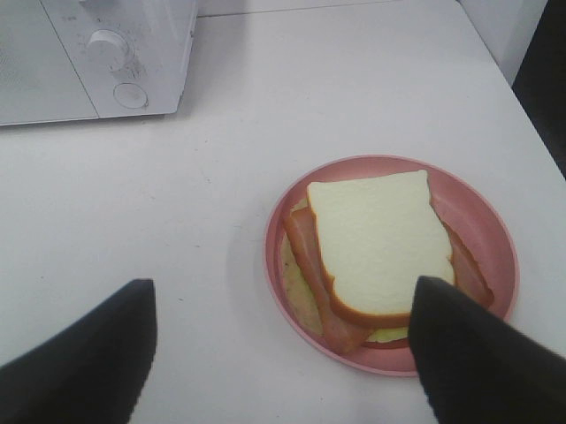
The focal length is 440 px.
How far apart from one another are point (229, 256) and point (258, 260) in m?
0.028

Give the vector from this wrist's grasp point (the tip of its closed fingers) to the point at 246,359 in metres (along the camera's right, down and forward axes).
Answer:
(-0.029, 0.099, 0.229)

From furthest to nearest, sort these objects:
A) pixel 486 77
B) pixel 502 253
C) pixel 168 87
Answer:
pixel 486 77
pixel 168 87
pixel 502 253

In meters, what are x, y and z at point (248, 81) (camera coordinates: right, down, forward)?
(-0.046, -0.150, 0.582)

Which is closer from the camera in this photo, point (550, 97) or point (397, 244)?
point (397, 244)

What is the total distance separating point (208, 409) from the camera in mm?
329

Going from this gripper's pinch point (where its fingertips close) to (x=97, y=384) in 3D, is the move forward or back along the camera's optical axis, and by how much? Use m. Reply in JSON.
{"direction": "back", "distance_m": 0.036}

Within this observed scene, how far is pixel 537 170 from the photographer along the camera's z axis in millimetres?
454

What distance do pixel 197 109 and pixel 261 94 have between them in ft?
0.270

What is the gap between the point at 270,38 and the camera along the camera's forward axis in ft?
2.118

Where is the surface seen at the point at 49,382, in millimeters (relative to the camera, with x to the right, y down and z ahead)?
(-37, 30, 70)

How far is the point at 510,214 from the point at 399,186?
0.122 m

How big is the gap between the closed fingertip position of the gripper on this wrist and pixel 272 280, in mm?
251

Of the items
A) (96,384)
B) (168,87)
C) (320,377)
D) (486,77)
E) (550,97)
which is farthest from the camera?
(550,97)

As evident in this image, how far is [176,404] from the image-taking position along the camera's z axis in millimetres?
333

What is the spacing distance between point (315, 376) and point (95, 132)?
0.385 m

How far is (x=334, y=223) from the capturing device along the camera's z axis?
365 millimetres

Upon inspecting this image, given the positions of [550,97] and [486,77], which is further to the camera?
[550,97]

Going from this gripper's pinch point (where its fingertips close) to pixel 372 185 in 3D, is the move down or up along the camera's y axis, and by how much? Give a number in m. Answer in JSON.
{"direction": "up", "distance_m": 0.039}

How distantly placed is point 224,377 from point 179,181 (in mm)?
215

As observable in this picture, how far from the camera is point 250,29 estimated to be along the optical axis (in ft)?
2.182

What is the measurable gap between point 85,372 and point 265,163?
1.346 ft

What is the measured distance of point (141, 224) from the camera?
442 mm

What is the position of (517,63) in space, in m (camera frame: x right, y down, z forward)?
(0.301, -0.170, 0.573)

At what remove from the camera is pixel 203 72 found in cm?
60.1

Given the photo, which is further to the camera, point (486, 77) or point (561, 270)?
point (486, 77)

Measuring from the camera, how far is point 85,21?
42.8 centimetres
